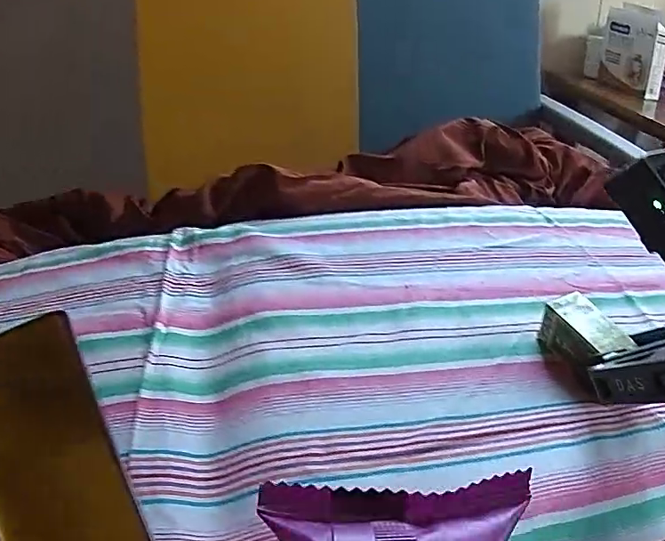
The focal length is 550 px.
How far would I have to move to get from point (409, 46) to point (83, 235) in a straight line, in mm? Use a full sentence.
Point (409, 46) and point (83, 235) are 674 millimeters apart.
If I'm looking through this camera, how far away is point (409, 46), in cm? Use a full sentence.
Point (409, 46) sits 94.6 centimeters from the camera.
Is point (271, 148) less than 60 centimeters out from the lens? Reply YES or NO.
NO.
